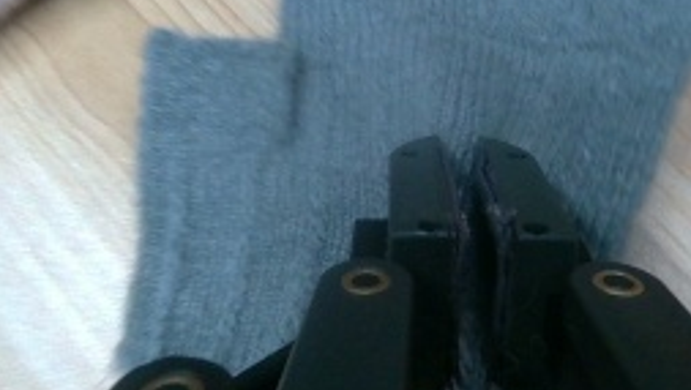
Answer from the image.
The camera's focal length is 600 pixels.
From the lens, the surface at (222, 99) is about 11 centimeters away.
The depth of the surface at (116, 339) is 12 centimeters.
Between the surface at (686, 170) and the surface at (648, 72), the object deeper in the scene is the surface at (686, 170).
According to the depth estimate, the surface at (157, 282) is 11 centimeters from the camera.
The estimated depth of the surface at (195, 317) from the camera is 10 centimeters.
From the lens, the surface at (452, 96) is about 10 centimeters away.
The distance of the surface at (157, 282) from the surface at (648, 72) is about 9 centimeters.
